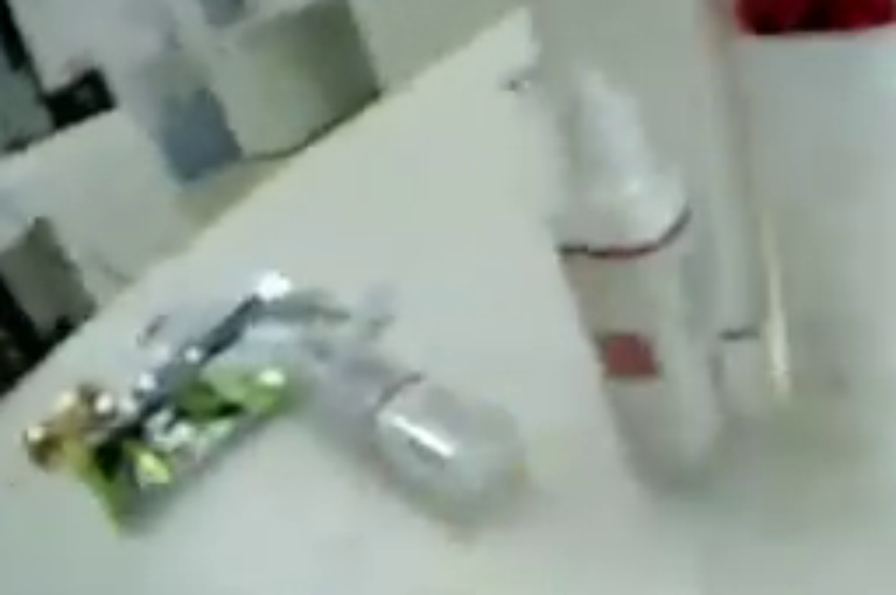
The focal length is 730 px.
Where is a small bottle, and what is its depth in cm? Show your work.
Position in the image: (621, 218)
Edge pixels: (574, 291), (692, 257)
Apparent span = √((692 - 574)² + (291 - 257)²) = 123 px
Physical span ≈ 2.8 cm
Distance = focal length · physical span / apparent span = 730 · 2.8 / 123 = 16.6 cm
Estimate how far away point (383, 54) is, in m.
2.812
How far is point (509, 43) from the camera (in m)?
0.763
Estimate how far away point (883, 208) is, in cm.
14.7
